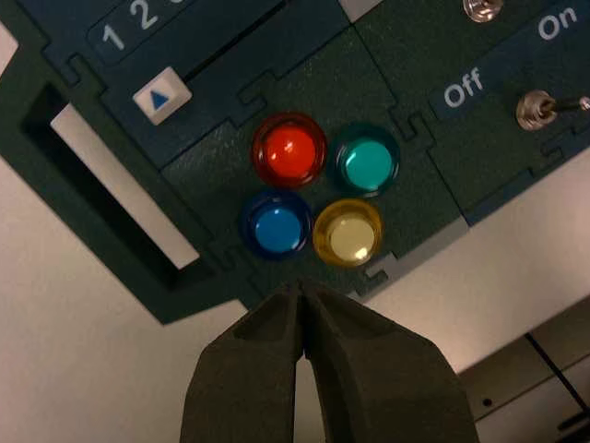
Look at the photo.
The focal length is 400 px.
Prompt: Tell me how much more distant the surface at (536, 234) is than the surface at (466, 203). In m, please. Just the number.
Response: 0.112

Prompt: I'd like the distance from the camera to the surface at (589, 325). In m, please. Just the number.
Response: 0.464

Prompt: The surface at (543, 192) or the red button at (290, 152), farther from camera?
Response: surface at (543, 192)

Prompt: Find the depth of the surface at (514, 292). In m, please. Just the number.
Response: 0.315

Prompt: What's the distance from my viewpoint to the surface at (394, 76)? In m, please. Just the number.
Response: 0.169

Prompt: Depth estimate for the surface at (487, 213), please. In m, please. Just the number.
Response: 0.195

